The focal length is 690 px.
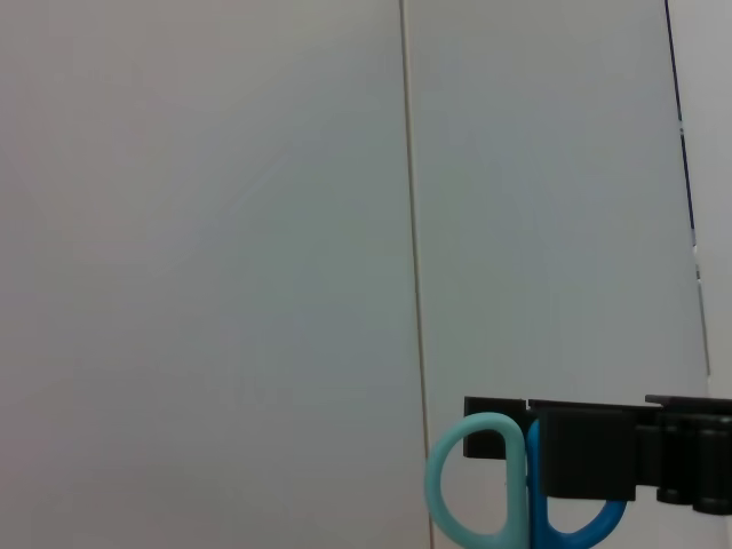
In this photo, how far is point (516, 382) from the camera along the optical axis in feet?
1.744

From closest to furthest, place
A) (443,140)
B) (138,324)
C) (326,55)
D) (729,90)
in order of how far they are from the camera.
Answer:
(138,324) < (326,55) < (443,140) < (729,90)

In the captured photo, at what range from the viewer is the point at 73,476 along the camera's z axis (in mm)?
328

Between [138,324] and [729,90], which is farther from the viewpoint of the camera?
[729,90]

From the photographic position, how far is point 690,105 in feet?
2.459

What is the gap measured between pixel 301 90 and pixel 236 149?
0.066 metres

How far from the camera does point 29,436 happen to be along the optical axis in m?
0.319

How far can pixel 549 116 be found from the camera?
603 mm

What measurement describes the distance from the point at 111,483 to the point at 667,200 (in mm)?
600

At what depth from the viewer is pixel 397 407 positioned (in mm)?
453

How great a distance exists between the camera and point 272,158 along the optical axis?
16.53 inches

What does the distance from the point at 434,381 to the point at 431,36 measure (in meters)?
0.256

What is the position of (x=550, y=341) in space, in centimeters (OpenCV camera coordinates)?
(15.6, 5.2, 56.5)

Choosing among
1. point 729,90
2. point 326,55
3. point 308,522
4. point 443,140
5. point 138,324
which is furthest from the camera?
point 729,90

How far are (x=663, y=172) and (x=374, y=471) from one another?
0.471m

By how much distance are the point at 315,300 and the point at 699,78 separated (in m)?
0.548

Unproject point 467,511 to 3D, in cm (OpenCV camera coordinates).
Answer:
(7.5, 16.2, 48.3)

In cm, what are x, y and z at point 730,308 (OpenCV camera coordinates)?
(37.8, 3.1, 71.6)

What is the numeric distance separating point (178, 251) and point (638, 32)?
22.33 inches

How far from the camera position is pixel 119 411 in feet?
1.131

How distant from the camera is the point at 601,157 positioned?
0.647 metres

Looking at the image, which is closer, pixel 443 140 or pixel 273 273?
pixel 273 273

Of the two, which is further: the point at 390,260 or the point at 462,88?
the point at 462,88
